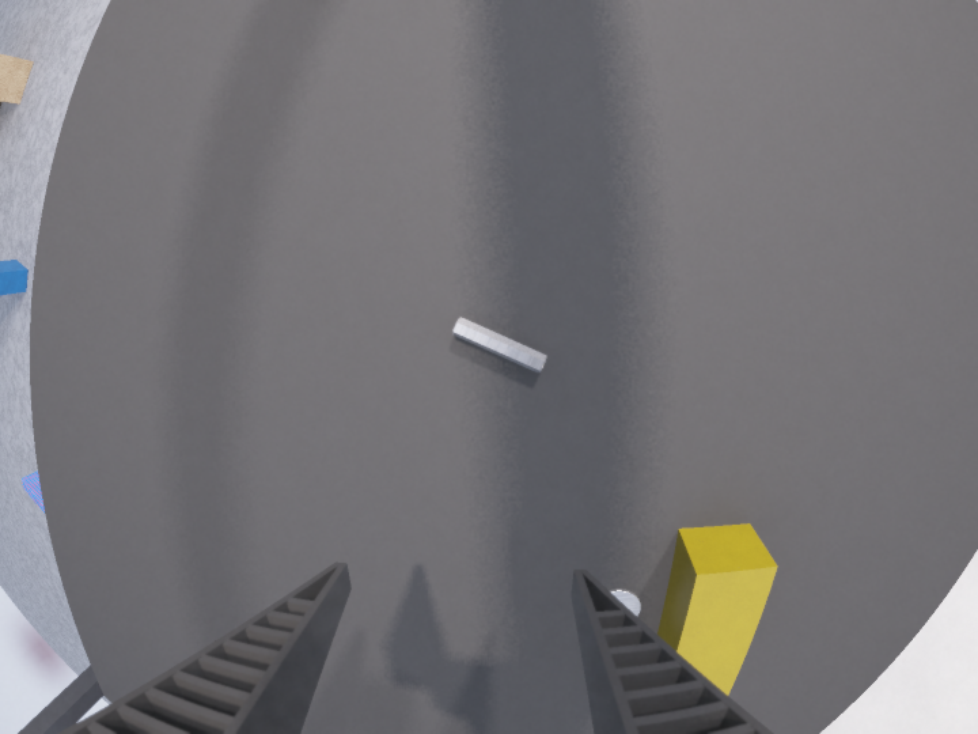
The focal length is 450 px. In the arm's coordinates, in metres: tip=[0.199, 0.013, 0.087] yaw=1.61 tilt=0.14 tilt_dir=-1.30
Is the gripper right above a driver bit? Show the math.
Driver bit: pixel (499, 344)
Going straight down, the gripper lands at: (495, 472)
Offset right in the image: about 0.002 m
Offset up in the image: about 0.056 m
Image right, in the arm's axes = (cos(yaw), sin(yaw)) = (cos(1.61), sin(1.61)) = (-0.039, 0.999)
Image up, in the arm's axes = (-sin(yaw), cos(yaw)) = (-0.999, -0.039)
Move = offset right * image right + offset up * image up = 0.002 * (-0.039, 0.999) + 0.056 * (-0.999, -0.039) = (-0.056, 0.000) m
Target = tip + move = (0.199, 0.013) + (-0.056, 0.000) = (0.143, 0.013) m
Distance to move = sqrt((-0.056)^2 + 0.000^2) = 0.056 m
Lined up (within 0.02 m)? 0.056 >= 0.02, so no
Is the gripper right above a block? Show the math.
Block: pixel (716, 598)
Going straight down, the gripper lands at: (495, 472)
Offset right in the image: about 0.096 m
Offset up in the image: about -0.038 m
Image right, in the arm's axes = (cos(yaw), sin(yaw)) = (cos(1.61), sin(1.61)) = (-0.039, 0.999)
Image up, in the arm's axes = (-sin(yaw), cos(yaw)) = (-0.999, -0.039)
Move = offset right * image right + offset up * image up = 0.096 * (-0.039, 0.999) + (-0.038) * (-0.999, -0.039) = (0.034, 0.097) m
Target = tip + move = (0.199, 0.013) + (0.034, 0.097) = (0.233, 0.110) m
Distance to move = sqrt(0.034^2 + 0.097^2) = 0.103 m
Lined up (within 0.02 m)? 0.103 >= 0.02, so no
